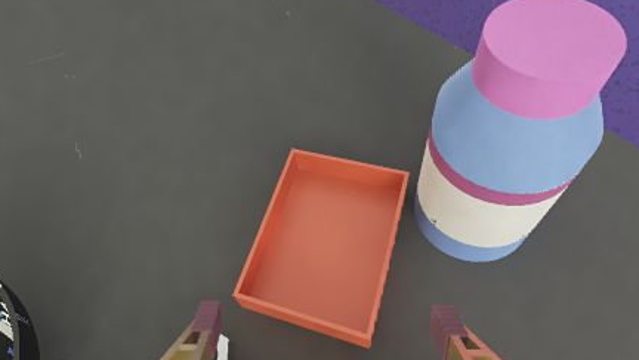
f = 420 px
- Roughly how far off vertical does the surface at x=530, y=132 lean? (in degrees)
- Around 27°
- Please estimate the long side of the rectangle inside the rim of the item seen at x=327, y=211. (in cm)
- Around 6 centimetres
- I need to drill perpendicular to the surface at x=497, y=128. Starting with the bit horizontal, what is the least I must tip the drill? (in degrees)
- Around 27°
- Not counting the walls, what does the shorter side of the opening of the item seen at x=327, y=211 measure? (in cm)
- Around 5 centimetres
